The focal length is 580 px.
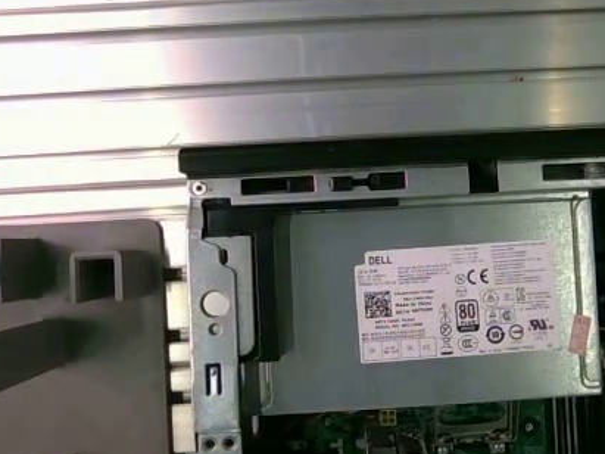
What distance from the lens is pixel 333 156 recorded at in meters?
0.213

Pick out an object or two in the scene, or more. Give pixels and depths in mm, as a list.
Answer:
- power supply (434,305): 219 mm

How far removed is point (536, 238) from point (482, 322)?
1.51 inches

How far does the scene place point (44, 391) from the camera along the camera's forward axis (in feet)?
1.269

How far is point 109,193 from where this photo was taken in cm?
39.3

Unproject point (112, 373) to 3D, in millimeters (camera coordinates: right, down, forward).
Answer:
(-120, 93, 384)

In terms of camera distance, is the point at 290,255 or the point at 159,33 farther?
the point at 159,33

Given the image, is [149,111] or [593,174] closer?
[593,174]

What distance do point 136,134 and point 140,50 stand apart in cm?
5.6

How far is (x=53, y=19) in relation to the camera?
1.308 feet

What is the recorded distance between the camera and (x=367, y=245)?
22.1 cm

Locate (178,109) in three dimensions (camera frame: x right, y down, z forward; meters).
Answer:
(-0.080, -0.077, 0.391)

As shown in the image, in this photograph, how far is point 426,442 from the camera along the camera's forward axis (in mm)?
352

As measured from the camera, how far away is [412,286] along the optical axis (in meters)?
0.219

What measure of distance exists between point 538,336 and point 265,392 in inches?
4.17

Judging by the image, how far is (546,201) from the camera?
215 millimetres

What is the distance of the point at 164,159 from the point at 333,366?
220mm
